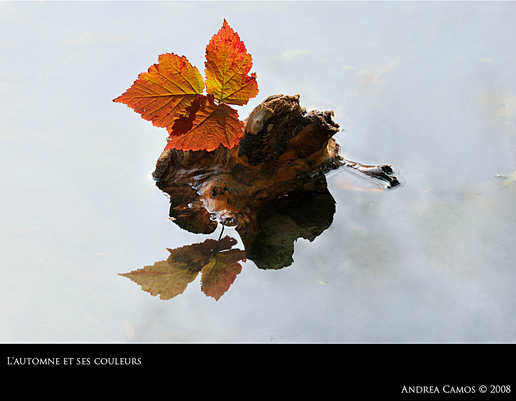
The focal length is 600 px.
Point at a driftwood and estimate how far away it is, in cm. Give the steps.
Position in the image: (263, 181)
Edge pixels: (171, 205), (390, 166)
Span in pixels = √((390 − 171)² + (205 − 166)²) = 222 px
Physical span ≈ 23.2 cm
Depth = focal length × physical span / span in pixels = 600 × 23.2 / 222 = 62.7 cm
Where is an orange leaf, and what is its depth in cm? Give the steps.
Position in the image: (164, 90)
Edge pixels: (135, 110), (196, 68)
Span in pixels = √((196 − 135)² + (110 − 68)²) = 74 px
Physical span ≈ 7.1 cm
Depth = focal length × physical span / span in pixels = 600 × 7.1 / 74 = 57.6 cm
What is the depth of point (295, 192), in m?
0.637
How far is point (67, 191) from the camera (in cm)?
66.4
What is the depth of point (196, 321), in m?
0.527
